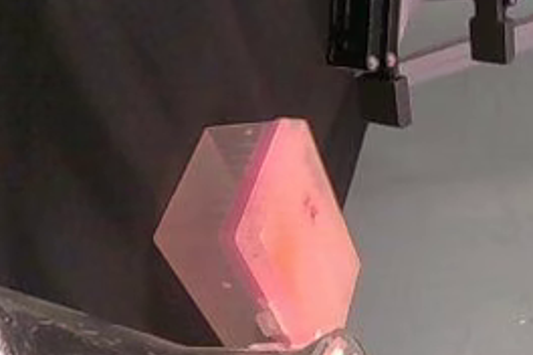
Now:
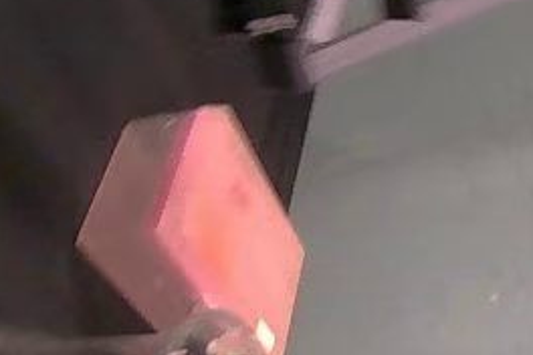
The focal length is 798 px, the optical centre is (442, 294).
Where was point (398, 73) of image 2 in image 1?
[443, 92]
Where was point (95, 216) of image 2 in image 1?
[171, 218]
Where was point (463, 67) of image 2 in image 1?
[508, 92]
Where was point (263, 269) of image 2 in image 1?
[323, 281]
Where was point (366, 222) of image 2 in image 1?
[400, 237]
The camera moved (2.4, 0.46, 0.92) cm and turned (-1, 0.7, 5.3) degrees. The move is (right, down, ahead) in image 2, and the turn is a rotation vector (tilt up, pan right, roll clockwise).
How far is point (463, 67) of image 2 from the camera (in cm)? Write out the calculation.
Same point in image 1: (508, 92)
Lens distortion: small
With the camera's turn undone = (508, 92) rotated by (1, -0.7, -5.3) degrees = (479, 72)
Disparity in x = 479 - 463 = 16 px
Pixels from centre = 479 - 442 = 37 px
Depth = (focal length * move right - pixels from centre * move ahead) / disparity = (798 * 2.4 - 37 * 0.92) / 16 = (1915.2 - 34.04) / 16 = 1881.16 / 16 = 117.6 cm
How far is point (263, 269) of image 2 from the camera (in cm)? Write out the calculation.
Same point in image 1: (323, 281)
Lens distortion: small
With the camera's turn undone = (323, 281) rotated by (1, -0.7, -5.3) degrees = (312, 279)
Disparity in x = 312 - 263 = 49 px
Pixels from centre = 312 - 442 = -130 px
Depth = (focal length * move right - pixels from centre * move ahead) / disparity = (798 * 2.4 - (-130) * 0.92) / 49 = (1915.2 - (-119.6)) / 49 = 2034.8 / 49 = 41.5 cm
